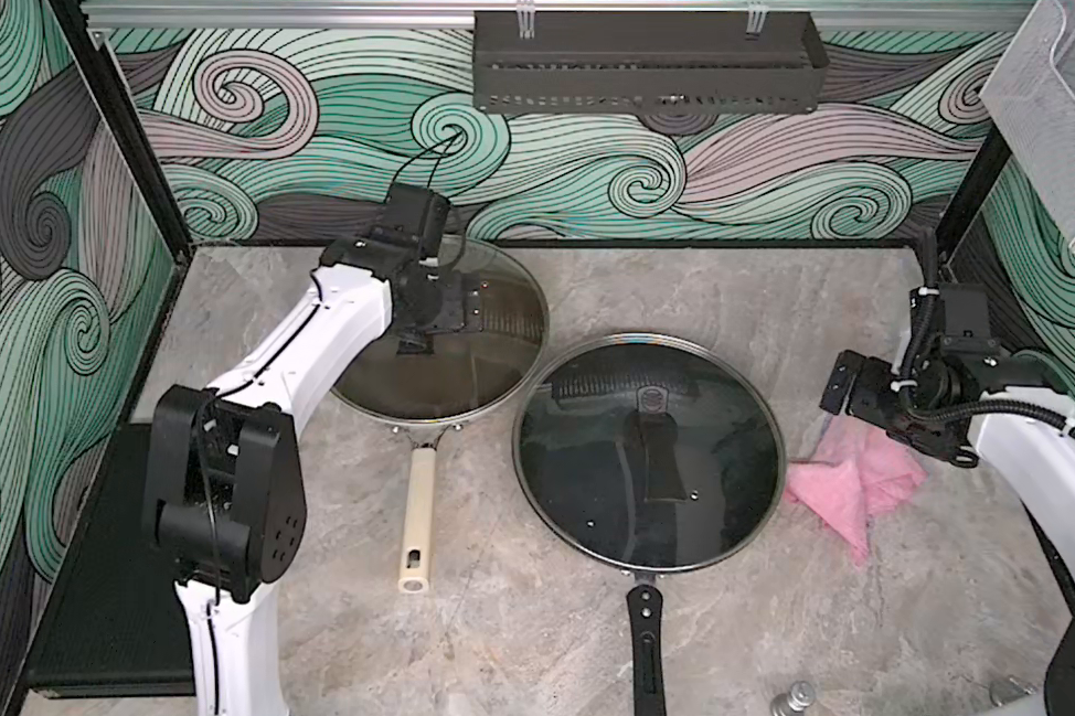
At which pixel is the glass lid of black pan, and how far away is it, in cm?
(648, 455), 106.2 cm
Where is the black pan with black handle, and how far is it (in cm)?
(647, 458), 106.2 cm
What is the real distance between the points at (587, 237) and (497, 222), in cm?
14.6
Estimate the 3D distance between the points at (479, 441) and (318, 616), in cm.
27.3
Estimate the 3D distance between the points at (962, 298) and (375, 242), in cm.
52.9
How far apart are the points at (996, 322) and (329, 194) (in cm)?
99.4
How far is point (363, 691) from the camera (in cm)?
82.2
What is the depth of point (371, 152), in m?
1.163
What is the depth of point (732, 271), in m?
1.213
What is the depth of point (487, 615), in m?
0.873
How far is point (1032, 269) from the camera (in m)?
1.075
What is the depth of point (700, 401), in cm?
110.9
